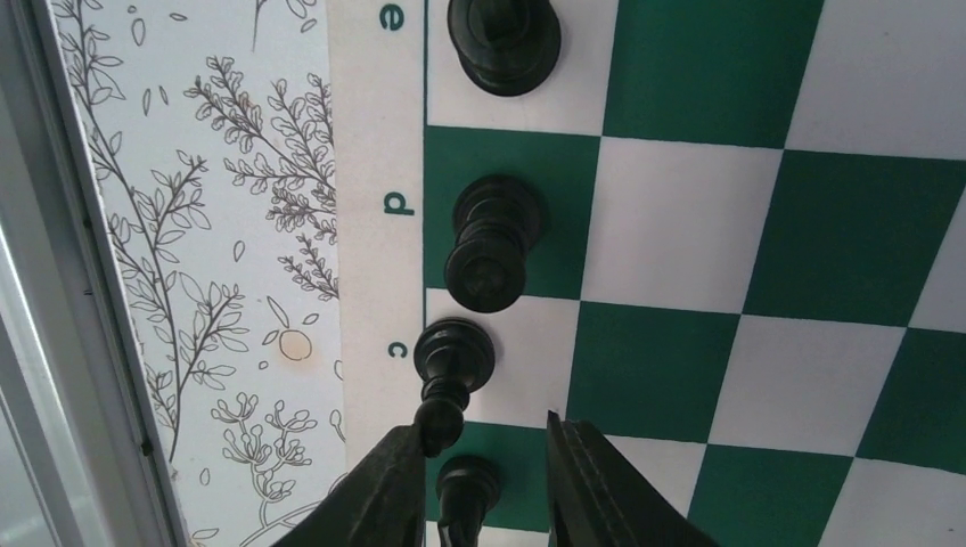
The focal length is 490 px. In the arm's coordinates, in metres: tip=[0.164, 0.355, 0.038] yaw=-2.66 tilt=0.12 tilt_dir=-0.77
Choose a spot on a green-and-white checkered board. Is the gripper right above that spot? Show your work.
Green-and-white checkered board: pixel (736, 321)
Where the gripper would land: (500, 374)
Error right in the picture ~ 0.054 m
Error up in the picture ~ 0.016 m
Picture right, in the arm's axes = (cos(yaw), sin(yaw)) = (cos(-2.66), sin(-2.66)) = (-0.886, -0.463)
Picture up, in the arm's axes = (-sin(yaw), cos(yaw)) = (0.463, -0.886)
Move = error right * picture right + error up * picture up = 0.054 * (-0.886, -0.463) + 0.016 * (0.463, -0.886) = (-0.040, -0.039) m
New position = tip + move = (0.164, 0.355) + (-0.040, -0.039) = (0.124, 0.316) m
Distance to move = sqrt((-0.040)**2 + (-0.039)**2) = 0.056 m
Lined up (within 0.02 m)? 0.056 >= 0.02, so no
